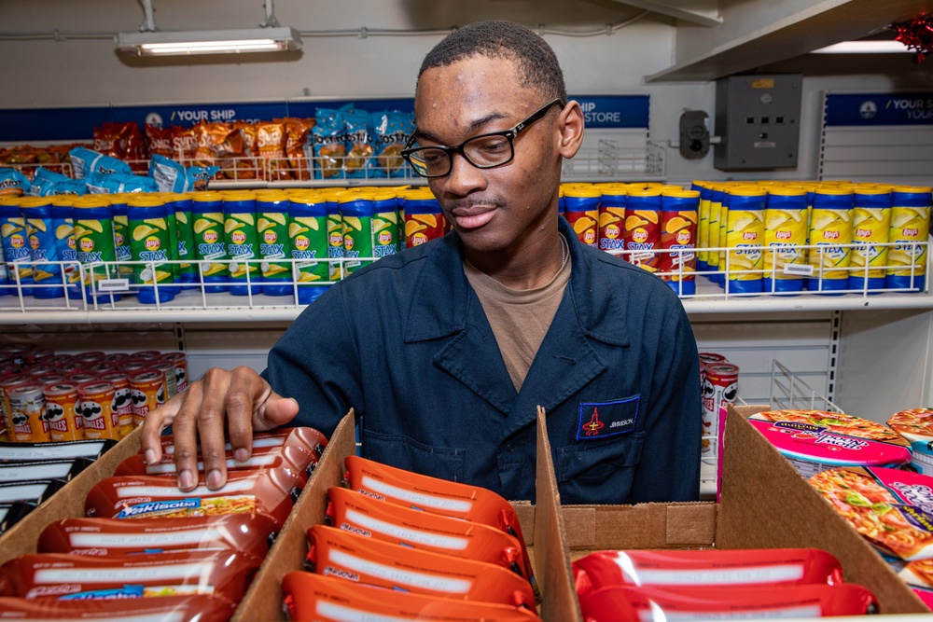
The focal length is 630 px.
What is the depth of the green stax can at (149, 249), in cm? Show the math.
Edges: (146, 195), (159, 302)
True size ≈ 34.4 cm
Size in pixels = √((159 - 146)² + (302 - 195)²) = 108 px
Distance = focal length × true size / size in pixels = 630 × 34.4 / 108 = 200.7 cm
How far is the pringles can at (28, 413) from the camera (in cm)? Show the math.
Edges: (24, 384), (32, 442)
True size ≈ 19.2 cm
Size in pixels = √((32 - 24)² + (442 - 384)²) = 59 px
Distance = focal length × true size / size in pixels = 630 × 19.2 / 59 = 205.0 cm
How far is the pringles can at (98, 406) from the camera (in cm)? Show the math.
Edges: (95, 381), (102, 438)
True size ≈ 19.1 cm
Size in pixels = √((102 - 95)² + (438 - 381)²) = 57 px
Distance = focal length × true size / size in pixels = 630 × 19.1 / 57 = 211.1 cm
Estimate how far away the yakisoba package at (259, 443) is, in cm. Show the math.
Edges: (162, 442), (328, 441)
True size ≈ 25.2 cm
Size in pixels = √((328 - 162)² + (442 - 441)²) = 166 px
Distance = focal length × true size / size in pixels = 630 × 25.2 / 166 = 95.6 cm
